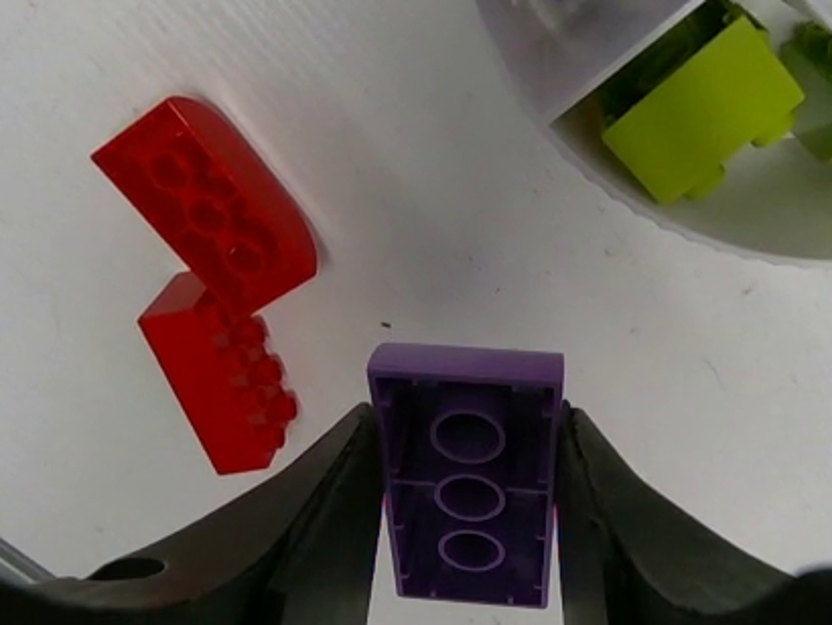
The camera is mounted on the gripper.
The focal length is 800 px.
**Question:** Sweeping a vertical line from the image's left edge toward its right, would it reach the purple brick @ <467, 412> before the red lego @ <183, 167>? Format: JSON
**Answer:** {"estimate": "no"}

**Question:** To get the red lego @ <183, 167> sliding away from the purple brick @ <467, 412>, which side of it do I hit, right or left, camera view? Format: JSON
**Answer:** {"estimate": "right"}

**Question:** Using a depth slice that isolates whichever of the purple brick @ <467, 412> and the red lego @ <183, 167> is nearer, would the slice contain the red lego @ <183, 167>? Format: JSON
**Answer:** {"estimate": "no"}

